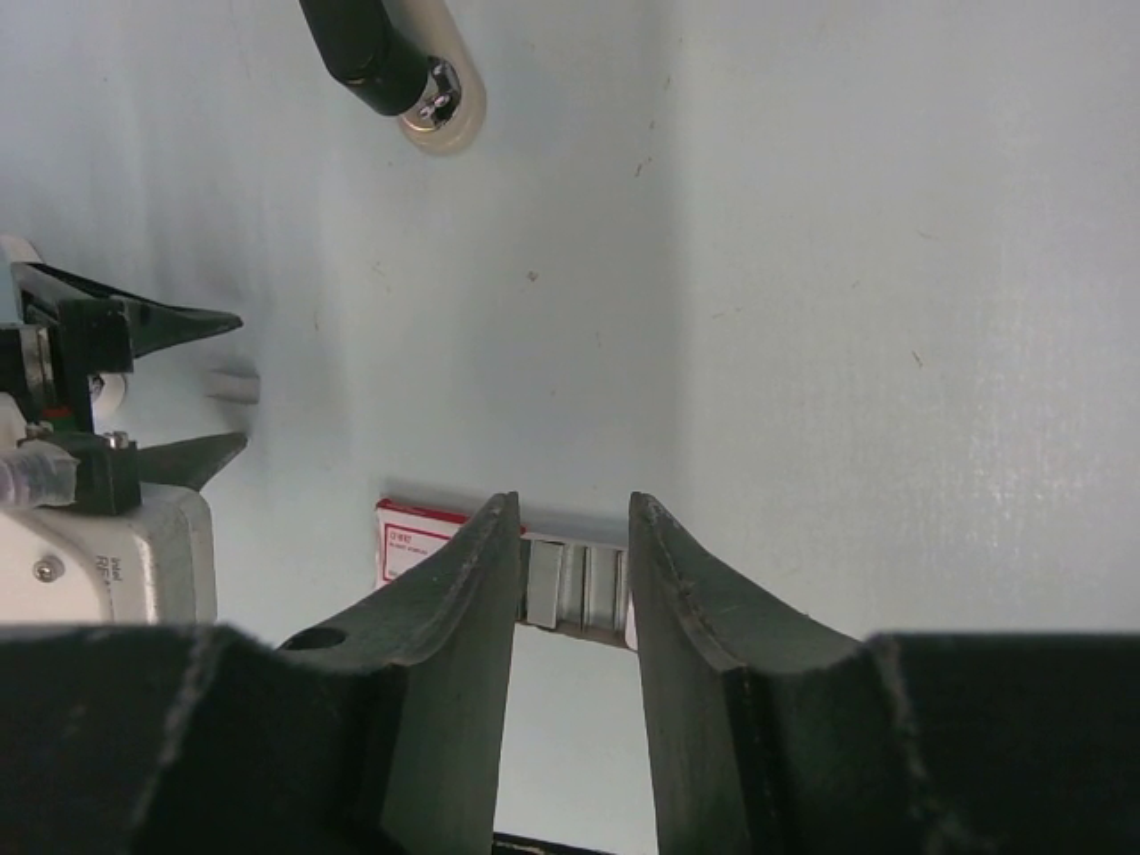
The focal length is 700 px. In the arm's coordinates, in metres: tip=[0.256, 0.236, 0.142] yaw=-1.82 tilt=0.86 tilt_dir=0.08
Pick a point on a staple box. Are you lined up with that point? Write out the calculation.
Staple box: pixel (414, 537)
Where the gripper would land if lowered vertically: (688, 448)
Error right in the picture ≈ -0.116 m
Error up in the picture ≈ -0.041 m
Picture right, in the arm's axes = (cos(yaw), sin(yaw)) = (cos(-1.82), sin(-1.82)) = (-0.247, -0.969)
Picture up, in the arm's axes = (-sin(yaw), cos(yaw)) = (0.969, -0.247)
Move = error right × picture right + error up × picture up = -0.116 × (-0.247, -0.969) + (-0.041) × (0.969, -0.247) = (-0.011, 0.123) m
Target = tip + move = (0.256, 0.236) + (-0.011, 0.123) = (0.245, 0.359) m
Length of the move = √((-0.011)² + 0.123²) = 0.123 m
Lined up (within 0.02 m)? 0.123 ≥ 0.02, so no
